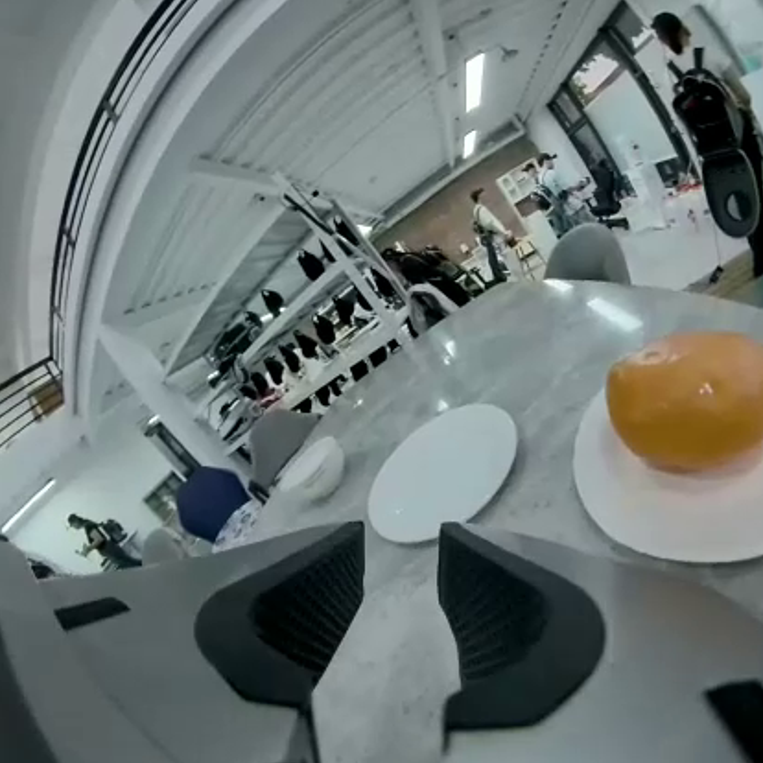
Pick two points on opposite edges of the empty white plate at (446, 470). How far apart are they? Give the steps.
Physical span: about 15.2 cm
Opposite edges: (380, 537), (505, 412)
Span in pixels = sqrt((505 - 380)^2 + (537 - 412)^2) = 177 px
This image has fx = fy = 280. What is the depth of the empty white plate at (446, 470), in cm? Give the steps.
Depth = focal length * physical span / span in pixels = 280 * 15.2 / 177 = 24.0 cm
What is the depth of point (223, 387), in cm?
173.4
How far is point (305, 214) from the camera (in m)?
1.160
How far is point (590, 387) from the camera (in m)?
0.200
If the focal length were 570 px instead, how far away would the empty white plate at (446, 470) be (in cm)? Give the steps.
Depth = focal length * physical span / span in pixels = 570 * 15.2 / 177 = 48.9 cm
